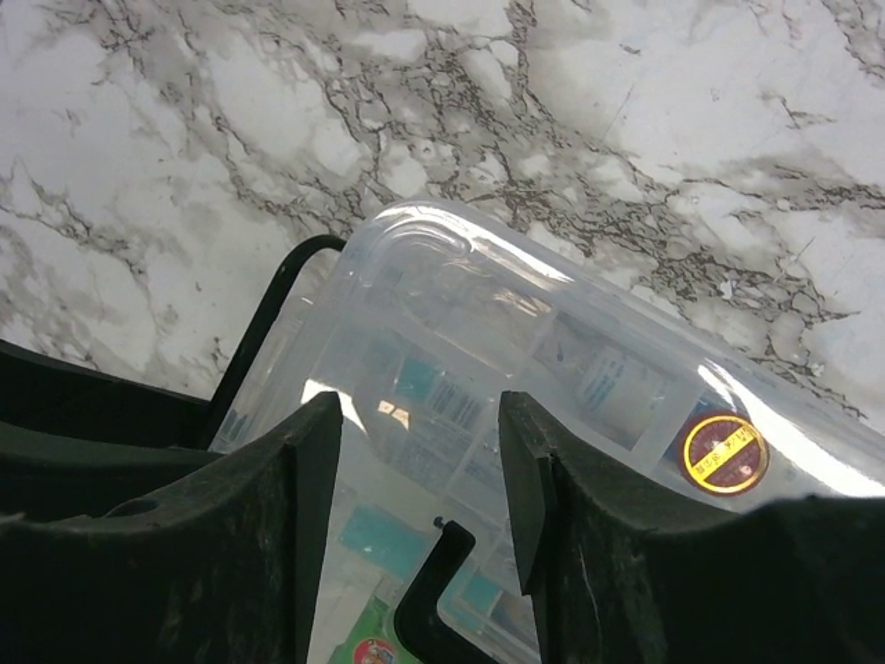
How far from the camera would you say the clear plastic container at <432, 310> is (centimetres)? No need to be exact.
16 centimeters.
